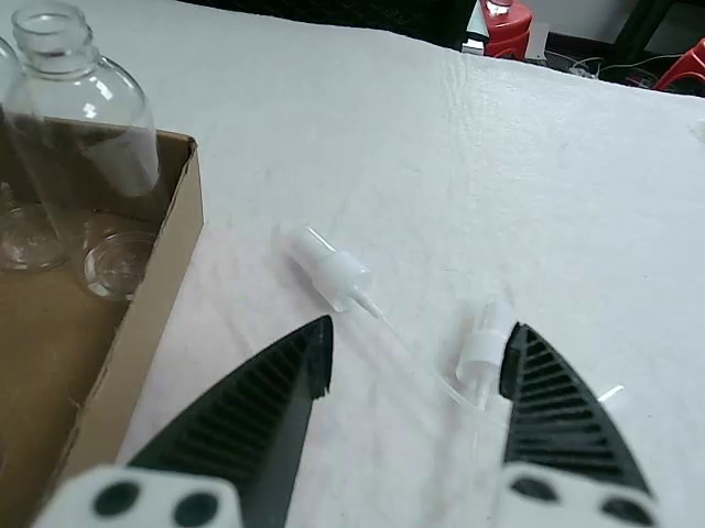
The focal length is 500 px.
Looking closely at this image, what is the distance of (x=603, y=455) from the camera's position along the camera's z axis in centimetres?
8.4

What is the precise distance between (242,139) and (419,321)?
5.75 inches

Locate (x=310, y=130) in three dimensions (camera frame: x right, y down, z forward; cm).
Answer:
(-2.2, -7.7, 30.0)

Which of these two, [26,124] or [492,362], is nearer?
[26,124]

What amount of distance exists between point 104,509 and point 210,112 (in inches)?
10.16

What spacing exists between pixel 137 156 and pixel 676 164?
33.4cm

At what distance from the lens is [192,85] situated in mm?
309

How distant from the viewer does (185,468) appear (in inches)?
3.38

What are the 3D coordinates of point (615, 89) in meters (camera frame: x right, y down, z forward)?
(0.203, -0.128, 0.380)

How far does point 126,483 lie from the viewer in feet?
0.25

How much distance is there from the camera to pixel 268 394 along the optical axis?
0.11 meters

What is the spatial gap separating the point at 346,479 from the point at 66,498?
126 millimetres

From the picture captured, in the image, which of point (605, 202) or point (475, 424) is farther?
point (605, 202)

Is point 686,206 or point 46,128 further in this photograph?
point 686,206

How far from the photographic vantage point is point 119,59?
0.31 metres

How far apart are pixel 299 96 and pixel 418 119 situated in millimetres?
77

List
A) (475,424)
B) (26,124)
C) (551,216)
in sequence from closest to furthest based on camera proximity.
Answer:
(26,124) < (475,424) < (551,216)

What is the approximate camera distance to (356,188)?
27.5 cm

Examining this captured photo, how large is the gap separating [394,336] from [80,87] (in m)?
0.15

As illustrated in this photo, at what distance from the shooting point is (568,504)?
0.07m

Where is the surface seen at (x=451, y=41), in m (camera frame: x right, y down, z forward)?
(0.110, -0.229, 0.529)

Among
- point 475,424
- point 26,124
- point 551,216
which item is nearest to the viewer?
point 26,124

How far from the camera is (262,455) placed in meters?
0.09
